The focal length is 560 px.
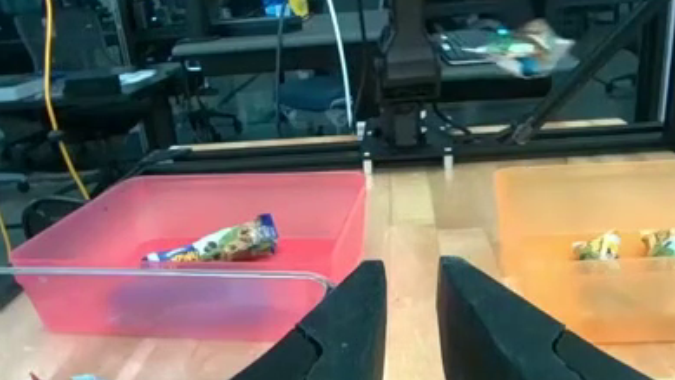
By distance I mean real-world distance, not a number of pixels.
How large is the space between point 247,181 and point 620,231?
0.365 metres

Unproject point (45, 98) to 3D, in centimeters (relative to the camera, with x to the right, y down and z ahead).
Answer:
(-77.3, -24.5, 151.7)

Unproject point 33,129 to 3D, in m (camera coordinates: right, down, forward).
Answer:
(-0.976, -0.196, 1.841)

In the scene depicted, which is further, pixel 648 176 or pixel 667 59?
pixel 667 59

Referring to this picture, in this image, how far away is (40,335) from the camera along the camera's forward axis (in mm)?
453

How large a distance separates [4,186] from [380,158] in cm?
226.0

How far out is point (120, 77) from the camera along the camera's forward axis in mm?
1672

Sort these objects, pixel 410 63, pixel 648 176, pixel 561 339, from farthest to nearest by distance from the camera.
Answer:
pixel 410 63 → pixel 648 176 → pixel 561 339

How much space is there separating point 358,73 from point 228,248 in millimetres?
572

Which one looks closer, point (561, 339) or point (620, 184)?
point (561, 339)

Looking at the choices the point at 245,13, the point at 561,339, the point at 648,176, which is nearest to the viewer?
the point at 561,339

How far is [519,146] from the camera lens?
2.450 ft

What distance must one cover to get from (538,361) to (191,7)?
1.071 metres

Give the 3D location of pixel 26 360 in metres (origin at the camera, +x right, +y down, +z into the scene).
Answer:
(-0.229, 0.125, 0.423)

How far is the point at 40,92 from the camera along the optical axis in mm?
1546

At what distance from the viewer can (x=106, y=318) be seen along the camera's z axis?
435mm

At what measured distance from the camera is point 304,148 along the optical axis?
32.43 inches

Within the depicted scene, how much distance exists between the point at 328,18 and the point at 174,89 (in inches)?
33.03

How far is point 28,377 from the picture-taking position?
0.405 m

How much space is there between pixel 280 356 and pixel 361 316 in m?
0.015

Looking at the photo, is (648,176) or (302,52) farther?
(302,52)

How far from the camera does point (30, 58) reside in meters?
1.824

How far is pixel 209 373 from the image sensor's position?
1.273 ft
